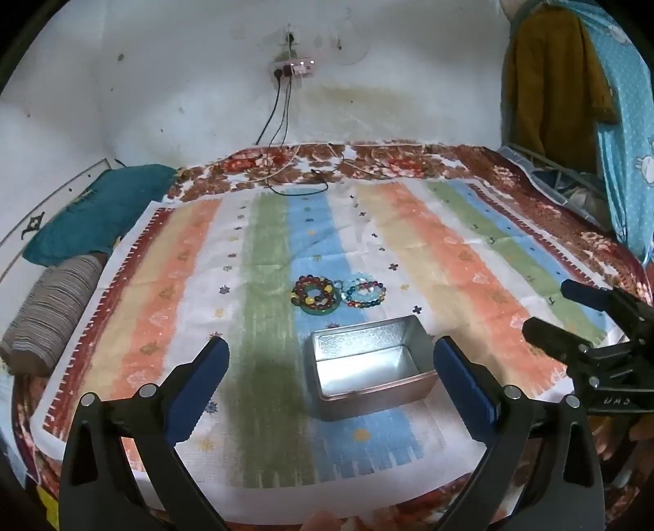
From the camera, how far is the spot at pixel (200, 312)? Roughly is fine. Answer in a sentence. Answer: The camera is separated from the spot at pixel (200, 312) by 39 cm.
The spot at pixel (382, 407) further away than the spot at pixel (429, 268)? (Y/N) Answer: N.
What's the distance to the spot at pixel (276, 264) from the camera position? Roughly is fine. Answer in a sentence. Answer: Along the camera's viewing axis, the spot at pixel (276, 264) is 51 cm out.
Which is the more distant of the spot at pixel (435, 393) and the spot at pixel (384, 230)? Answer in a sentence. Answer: Depth comparison of the spot at pixel (435, 393) and the spot at pixel (384, 230): the farther is the spot at pixel (384, 230).
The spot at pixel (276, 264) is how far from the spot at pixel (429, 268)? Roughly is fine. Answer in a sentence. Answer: The segment joining the spot at pixel (429, 268) and the spot at pixel (276, 264) has a length of 31 cm.
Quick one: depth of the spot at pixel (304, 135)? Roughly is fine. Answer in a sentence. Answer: The spot at pixel (304, 135) is at a depth of 99 cm.
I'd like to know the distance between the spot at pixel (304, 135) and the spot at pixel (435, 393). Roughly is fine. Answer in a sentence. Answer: The segment joining the spot at pixel (304, 135) and the spot at pixel (435, 393) has a length of 106 cm.
